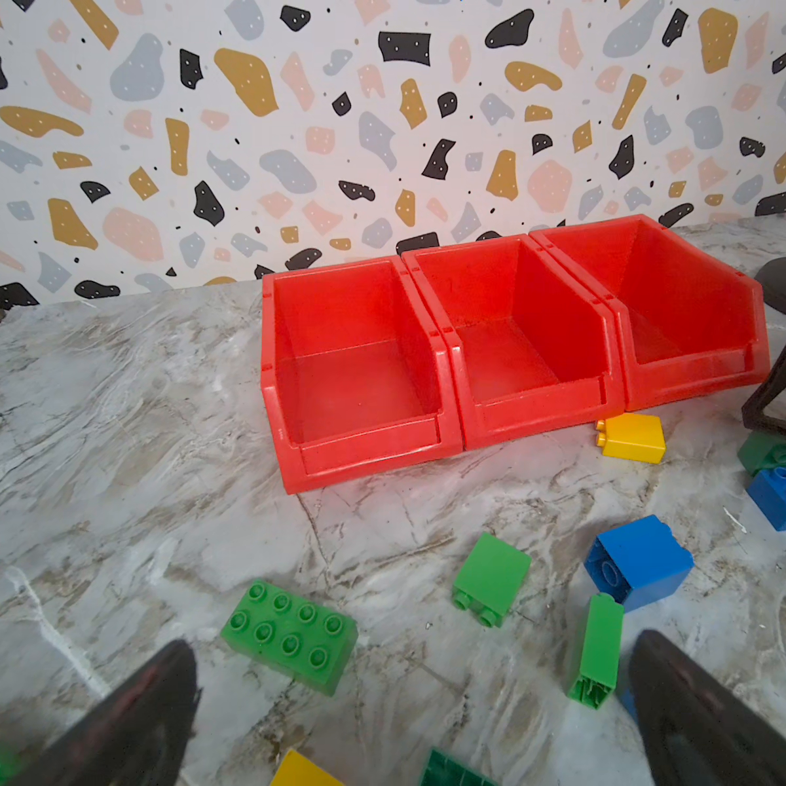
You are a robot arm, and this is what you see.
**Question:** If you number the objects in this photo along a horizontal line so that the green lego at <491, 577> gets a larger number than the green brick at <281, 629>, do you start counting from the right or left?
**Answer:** Left

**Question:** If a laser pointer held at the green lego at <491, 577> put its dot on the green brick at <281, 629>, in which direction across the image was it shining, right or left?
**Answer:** Left

